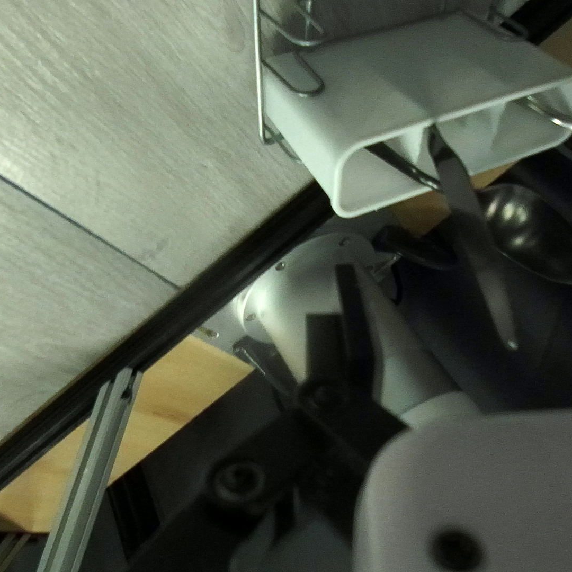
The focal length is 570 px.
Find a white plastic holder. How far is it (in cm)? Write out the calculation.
Location: (438, 72)
Opposite edges: (289, 144), (552, 57)
Apparent size = √((552 - 289)² + (144 - 57)²) = 277 px
True size ≈ 14.4 cm
Distance = focal length × true size / apparent size = 570 × 14.4 / 277 = 29.6 cm
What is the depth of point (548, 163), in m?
0.719
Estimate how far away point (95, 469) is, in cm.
40.2
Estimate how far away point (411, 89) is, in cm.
27.4
